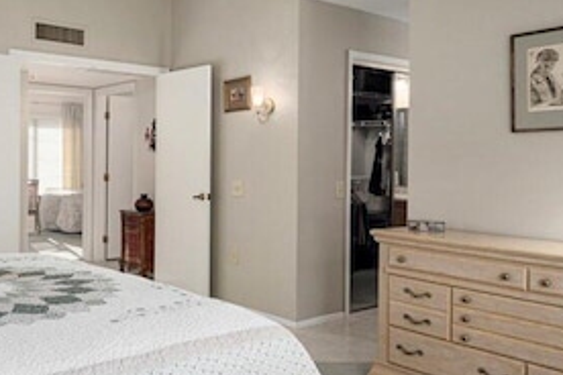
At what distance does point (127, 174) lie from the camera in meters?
7.11

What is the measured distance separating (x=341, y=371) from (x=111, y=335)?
2400 mm

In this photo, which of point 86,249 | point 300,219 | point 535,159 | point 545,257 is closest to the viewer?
point 545,257

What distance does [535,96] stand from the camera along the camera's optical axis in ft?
11.5

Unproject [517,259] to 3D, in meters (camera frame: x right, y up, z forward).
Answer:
(1.07, -0.32, 3.12)

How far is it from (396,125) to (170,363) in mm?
4504

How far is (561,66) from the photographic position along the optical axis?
339 cm

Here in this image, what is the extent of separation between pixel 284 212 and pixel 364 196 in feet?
3.46

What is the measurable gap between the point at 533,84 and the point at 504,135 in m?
0.31

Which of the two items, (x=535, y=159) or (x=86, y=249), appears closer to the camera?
(x=535, y=159)

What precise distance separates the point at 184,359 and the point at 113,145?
5.67 metres

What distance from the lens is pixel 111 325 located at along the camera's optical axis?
182cm

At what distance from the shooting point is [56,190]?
9918 millimetres

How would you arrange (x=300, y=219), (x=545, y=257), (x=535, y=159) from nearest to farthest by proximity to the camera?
(x=545, y=257) → (x=535, y=159) → (x=300, y=219)

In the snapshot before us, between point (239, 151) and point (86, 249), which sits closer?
point (239, 151)

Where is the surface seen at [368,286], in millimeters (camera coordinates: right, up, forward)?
(724, -856, 5710)

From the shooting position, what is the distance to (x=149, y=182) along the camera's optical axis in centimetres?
663

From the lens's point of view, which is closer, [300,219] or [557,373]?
[557,373]

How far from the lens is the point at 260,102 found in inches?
191

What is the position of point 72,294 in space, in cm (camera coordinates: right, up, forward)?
(-76, -39, 217)

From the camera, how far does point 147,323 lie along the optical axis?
73.4 inches

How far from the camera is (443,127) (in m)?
3.89

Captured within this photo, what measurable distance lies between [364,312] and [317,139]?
1.54 m
